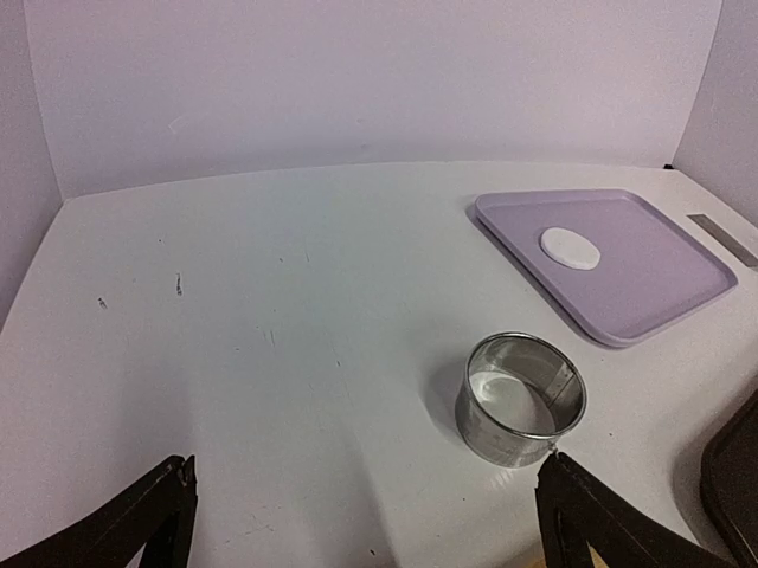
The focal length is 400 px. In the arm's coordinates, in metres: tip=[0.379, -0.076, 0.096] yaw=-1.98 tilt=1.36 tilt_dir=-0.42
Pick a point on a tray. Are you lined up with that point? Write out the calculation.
Tray: pixel (656, 275)
Where the gripper would land, going straight down: (349, 562)
Offset right in the picture ≈ 0.311 m
Offset up in the picture ≈ 0.240 m
Picture right, in the arm's axes = (cos(yaw), sin(yaw)) = (cos(-1.98), sin(-1.98)) = (-0.398, -0.917)
Picture up, in the arm's axes = (-sin(yaw), cos(yaw)) = (0.917, -0.398)
Move = offset right × picture right + offset up × picture up = 0.311 × (-0.398, -0.917) + 0.240 × (0.917, -0.398) = (0.096, -0.381) m
Goal = tip + move = (0.379, -0.076) + (0.096, -0.381) = (0.475, -0.457) m
Distance to move = √(0.096² + (-0.381)²) = 0.393 m
Lined up (within 0.02 m)? 0.393 ≥ 0.02, so no
